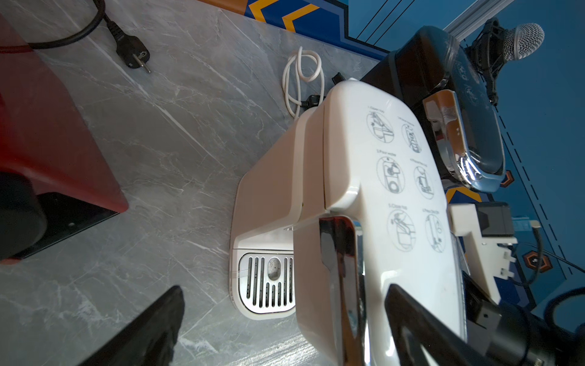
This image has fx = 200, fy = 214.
The alignment correction needed for the white machine at <340, 224> in the gripper frame is 2.9 centimetres to the right and 1.8 centimetres up.
The white machine at <340, 224> lies ahead of the gripper tips, along the gripper axis, by 2.6 centimetres.
